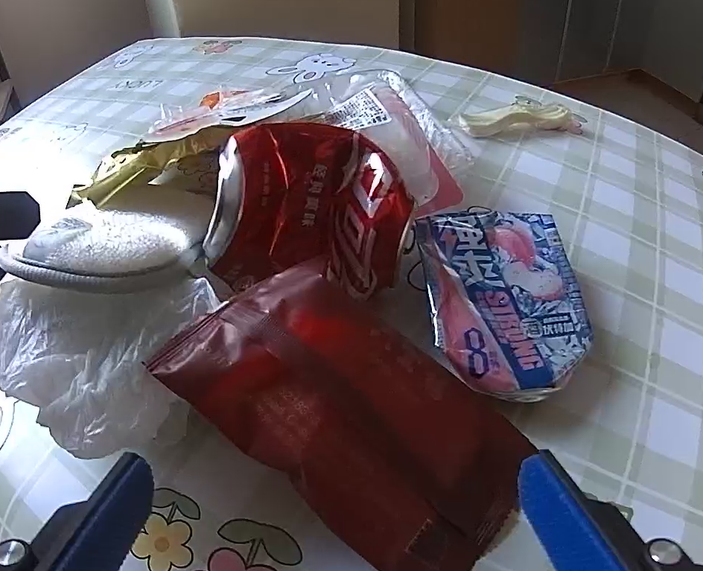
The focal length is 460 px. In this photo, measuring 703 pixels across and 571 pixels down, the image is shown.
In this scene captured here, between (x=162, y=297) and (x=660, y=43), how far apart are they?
2243 mm

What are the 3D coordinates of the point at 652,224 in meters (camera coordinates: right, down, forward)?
(0.232, -0.053, 0.298)

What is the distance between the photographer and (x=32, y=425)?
205 millimetres

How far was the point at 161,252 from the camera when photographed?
183 mm

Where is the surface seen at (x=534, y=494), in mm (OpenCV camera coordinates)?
(46, 51, 99)

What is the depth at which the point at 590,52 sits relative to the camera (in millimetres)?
1389

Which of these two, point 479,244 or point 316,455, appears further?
point 479,244

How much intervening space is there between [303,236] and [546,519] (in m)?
0.163

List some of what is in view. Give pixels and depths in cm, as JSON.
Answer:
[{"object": "can", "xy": [316, 211], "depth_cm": 21.7}, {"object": "pale wrapper", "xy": [517, 121], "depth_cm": 37.5}, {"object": "dark red wrapper", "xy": [353, 434], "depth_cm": 15.5}, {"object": "blue-pink flattened carton", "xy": [502, 300], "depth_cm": 22.4}]

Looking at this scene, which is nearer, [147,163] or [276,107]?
[147,163]

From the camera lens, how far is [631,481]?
17.6cm

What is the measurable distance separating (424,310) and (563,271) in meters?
0.081

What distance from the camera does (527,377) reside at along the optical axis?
0.192 meters

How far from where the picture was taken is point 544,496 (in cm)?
9.4

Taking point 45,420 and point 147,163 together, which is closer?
point 45,420

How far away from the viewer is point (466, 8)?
902 mm

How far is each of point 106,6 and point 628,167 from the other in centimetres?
136.1

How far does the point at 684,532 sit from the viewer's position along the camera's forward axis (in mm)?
154
